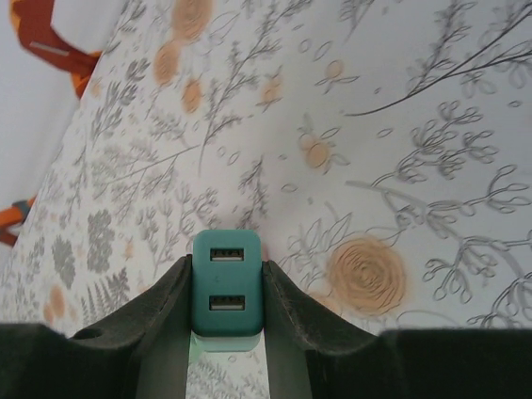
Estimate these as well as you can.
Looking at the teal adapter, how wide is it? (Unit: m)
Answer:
0.02 metres.
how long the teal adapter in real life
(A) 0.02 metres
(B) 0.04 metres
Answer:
B
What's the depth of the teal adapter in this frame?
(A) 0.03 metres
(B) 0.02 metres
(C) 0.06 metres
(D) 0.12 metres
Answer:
D
